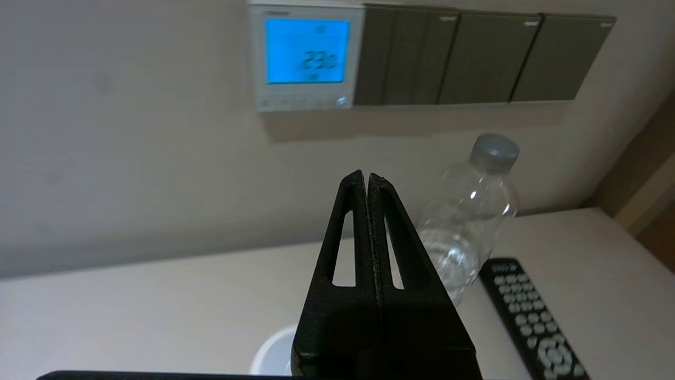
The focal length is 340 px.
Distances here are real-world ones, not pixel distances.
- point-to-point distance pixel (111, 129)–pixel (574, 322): 0.510 metres
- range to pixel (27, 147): 0.301 metres
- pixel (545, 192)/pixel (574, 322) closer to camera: pixel (574, 322)
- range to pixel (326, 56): 0.288 metres
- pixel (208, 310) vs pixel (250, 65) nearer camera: pixel (250, 65)
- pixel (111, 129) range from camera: 0.307 metres
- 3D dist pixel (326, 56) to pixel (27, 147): 0.277 metres
